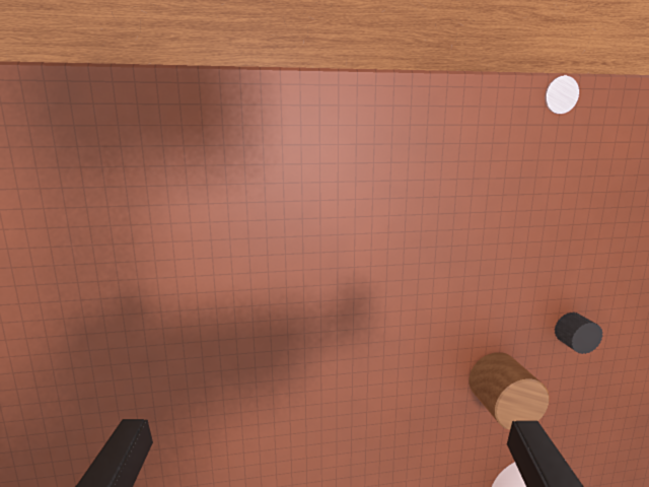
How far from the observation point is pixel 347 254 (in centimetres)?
26.9

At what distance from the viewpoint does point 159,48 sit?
3.237 ft

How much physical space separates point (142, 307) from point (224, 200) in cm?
8.5

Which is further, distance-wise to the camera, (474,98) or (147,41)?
(147,41)

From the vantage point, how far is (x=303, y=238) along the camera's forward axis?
0.262 meters

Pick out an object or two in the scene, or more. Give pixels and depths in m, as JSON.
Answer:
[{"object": "coin", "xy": [562, 94], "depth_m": 0.263}, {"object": "cylinder", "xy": [508, 390], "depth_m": 0.273}, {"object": "cap", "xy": [578, 333], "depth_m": 0.294}]

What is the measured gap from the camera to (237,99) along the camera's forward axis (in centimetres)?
23.5

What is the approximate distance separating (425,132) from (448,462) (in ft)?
0.836

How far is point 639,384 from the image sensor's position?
0.340 metres

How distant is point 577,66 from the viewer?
1166 millimetres

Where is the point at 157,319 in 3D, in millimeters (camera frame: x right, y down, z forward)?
(-105, 47, 260)

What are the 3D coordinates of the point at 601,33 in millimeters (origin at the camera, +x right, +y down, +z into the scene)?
(772, -583, 1153)

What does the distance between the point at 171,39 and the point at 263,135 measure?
0.916 metres

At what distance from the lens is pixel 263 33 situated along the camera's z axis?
1.015m

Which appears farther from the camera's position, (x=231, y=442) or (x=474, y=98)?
(x=231, y=442)

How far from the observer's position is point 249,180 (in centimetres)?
24.7

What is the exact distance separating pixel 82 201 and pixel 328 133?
0.479 ft

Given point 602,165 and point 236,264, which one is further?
point 602,165
